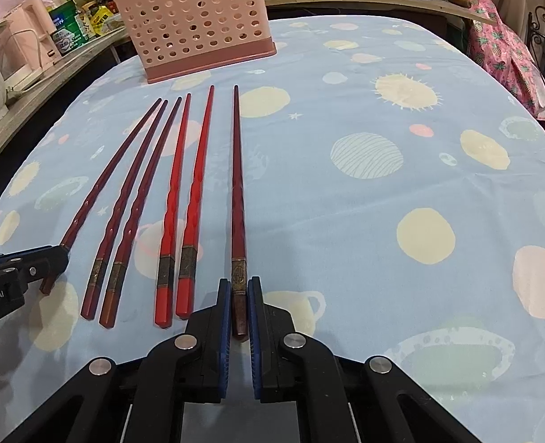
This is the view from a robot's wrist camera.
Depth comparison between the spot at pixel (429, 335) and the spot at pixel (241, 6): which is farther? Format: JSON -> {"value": "spot at pixel (241, 6)"}
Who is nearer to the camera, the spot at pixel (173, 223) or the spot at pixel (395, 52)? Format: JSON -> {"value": "spot at pixel (173, 223)"}
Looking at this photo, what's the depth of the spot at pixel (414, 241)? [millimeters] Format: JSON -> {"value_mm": 132}
